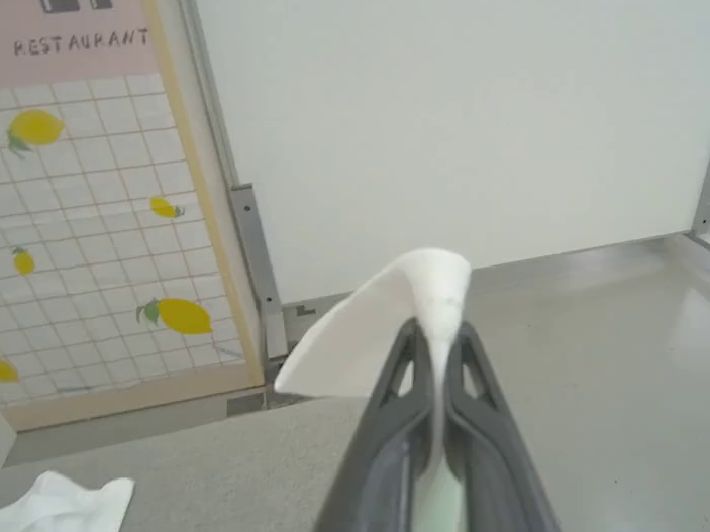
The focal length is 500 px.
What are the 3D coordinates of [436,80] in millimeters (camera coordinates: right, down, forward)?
(161, -366, 980)

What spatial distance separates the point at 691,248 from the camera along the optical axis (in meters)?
1.323

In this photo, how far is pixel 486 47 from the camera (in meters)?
0.961

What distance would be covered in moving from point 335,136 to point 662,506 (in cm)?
87.2

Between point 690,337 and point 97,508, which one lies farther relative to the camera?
point 690,337

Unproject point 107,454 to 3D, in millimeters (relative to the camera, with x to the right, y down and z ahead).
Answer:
(-227, 175, 476)

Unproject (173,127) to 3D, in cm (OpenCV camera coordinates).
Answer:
(-27.0, -20.7, 79.0)

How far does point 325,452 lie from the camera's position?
0.447m

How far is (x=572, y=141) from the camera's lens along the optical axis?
1.081m

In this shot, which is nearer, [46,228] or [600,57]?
[46,228]

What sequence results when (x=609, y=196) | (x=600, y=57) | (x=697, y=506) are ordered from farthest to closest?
(x=609, y=196) > (x=600, y=57) > (x=697, y=506)

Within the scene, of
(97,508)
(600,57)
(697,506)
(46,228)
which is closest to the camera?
(97,508)

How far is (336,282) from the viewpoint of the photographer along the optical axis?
3.844 ft

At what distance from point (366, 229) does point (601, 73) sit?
608 millimetres

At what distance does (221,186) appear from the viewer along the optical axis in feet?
3.152

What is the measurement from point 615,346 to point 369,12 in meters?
0.840

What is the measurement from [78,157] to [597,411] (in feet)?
3.194

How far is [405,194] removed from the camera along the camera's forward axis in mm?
1089

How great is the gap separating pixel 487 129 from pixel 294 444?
0.812 metres

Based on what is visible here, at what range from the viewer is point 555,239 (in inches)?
47.43

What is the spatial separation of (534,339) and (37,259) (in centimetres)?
95.5

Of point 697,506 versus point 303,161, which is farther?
point 303,161

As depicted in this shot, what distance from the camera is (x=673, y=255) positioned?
51.45 inches
